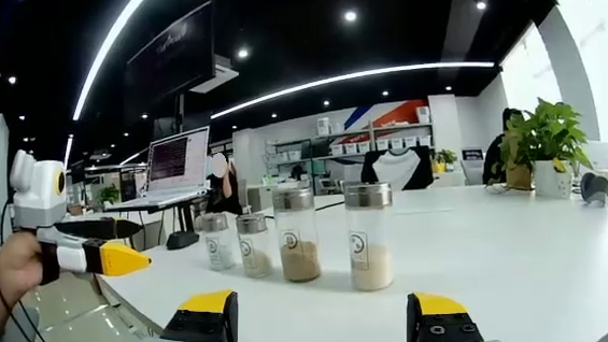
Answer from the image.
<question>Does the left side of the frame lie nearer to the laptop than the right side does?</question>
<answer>yes</answer>
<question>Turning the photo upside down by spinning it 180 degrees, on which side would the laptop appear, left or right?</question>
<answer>right</answer>
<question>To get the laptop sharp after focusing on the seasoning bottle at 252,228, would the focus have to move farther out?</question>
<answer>yes</answer>
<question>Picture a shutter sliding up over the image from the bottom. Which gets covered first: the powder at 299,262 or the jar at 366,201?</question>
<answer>the powder</answer>
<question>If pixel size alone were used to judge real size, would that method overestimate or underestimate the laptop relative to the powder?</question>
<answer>underestimate</answer>
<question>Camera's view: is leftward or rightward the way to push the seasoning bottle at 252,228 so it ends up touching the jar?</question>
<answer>rightward</answer>
